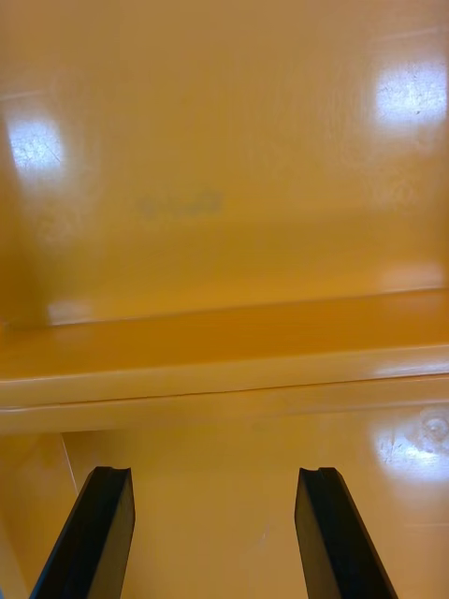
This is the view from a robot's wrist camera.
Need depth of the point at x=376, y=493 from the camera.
0.261 m
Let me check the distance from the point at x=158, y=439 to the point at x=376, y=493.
0.160 m
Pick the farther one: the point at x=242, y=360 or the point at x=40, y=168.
The point at x=40, y=168
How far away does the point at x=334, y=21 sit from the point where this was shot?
0.182 m
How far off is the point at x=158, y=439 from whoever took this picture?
0.258 m
